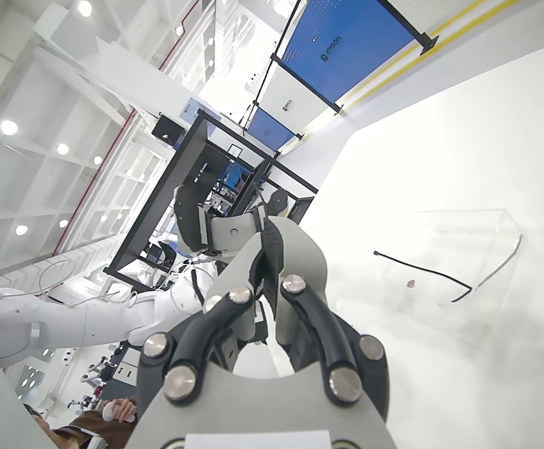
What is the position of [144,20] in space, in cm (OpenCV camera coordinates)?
(-213.6, -337.7, 339.3)

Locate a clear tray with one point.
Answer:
(515,249)

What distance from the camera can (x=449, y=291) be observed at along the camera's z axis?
0.768ft

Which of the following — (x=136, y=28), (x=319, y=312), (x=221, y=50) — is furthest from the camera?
(x=221, y=50)

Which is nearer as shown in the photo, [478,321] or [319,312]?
[319,312]

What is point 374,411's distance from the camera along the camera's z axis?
0.053 metres

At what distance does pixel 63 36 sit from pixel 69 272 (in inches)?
141.24

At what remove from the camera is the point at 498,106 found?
0.282 metres

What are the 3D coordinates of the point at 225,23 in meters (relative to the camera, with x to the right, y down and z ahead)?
(-0.948, -4.028, 4.211)

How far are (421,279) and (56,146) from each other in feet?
15.930

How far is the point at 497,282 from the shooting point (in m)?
0.200

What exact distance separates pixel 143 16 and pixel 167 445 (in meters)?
5.192

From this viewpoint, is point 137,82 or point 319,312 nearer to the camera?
point 319,312

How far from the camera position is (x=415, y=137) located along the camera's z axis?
0.409 meters

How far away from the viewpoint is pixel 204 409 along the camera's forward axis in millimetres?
53

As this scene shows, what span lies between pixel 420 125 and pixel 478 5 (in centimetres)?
199.3

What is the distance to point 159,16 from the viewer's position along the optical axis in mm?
3602

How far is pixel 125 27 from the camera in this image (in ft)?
10.365
